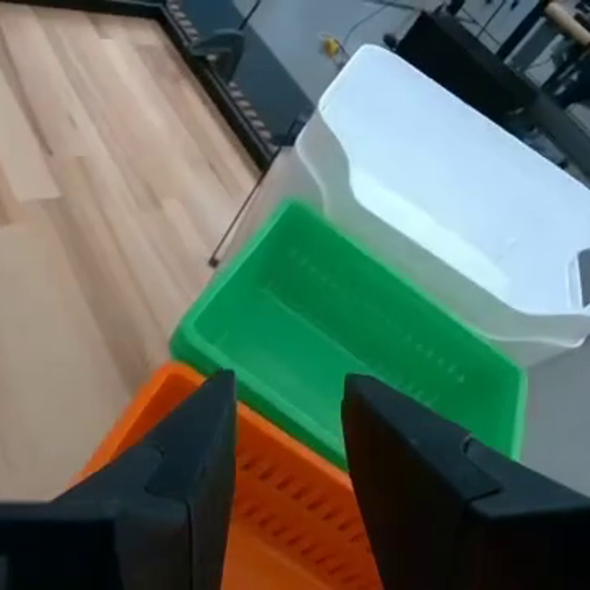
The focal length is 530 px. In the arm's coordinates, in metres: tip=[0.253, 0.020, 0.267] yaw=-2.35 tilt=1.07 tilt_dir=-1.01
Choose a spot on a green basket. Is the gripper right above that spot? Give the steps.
Green basket: at (305, 317)
Spot straight below the gripper: below the picture
Offset right in the picture ≈ 0.078 m
Offset up in the picture ≈ 0.125 m
Picture right, in the arm's axes = (cos(yaw), sin(yaw)) = (cos(-2.35), sin(-2.35)) = (-0.703, -0.711)
Picture up, in the arm's axes = (-sin(yaw), cos(yaw)) = (0.711, -0.703)
Move = offset right × picture right + offset up × picture up = 0.078 × (-0.703, -0.711) + 0.125 × (0.711, -0.703) = (0.034, -0.143) m
Goal = tip + move = (0.253, 0.020) + (0.034, -0.143) = (0.287, -0.123) m
Distance to move = √(0.034² + (-0.143)²) = 0.147 m
Lined up (within 0.02 m)? 0.147 ≥ 0.02, so no
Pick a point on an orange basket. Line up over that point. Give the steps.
Orange basket: at (299, 546)
Spot straight below the gripper: below the picture
Offset right in the picture ≈ 0.066 m
Offset up in the picture ≈ 0.003 m
Picture right, in the arm's axes = (cos(yaw), sin(yaw)) = (cos(-2.35), sin(-2.35)) = (-0.703, -0.711)
Picture up, in the arm's axes = (-sin(yaw), cos(yaw)) = (0.711, -0.703)
Move = offset right × picture right + offset up × picture up = 0.066 × (-0.703, -0.711) + 0.003 × (0.711, -0.703) = (-0.044, -0.049) m
Goal = tip + move = (0.253, 0.020) + (-0.044, -0.049) = (0.209, -0.029) m
Distance to move = √((-0.044)² + (-0.049)²) = 0.066 m
Lined up before the move (within 0.02 m)? 0.066 ≥ 0.02, so no
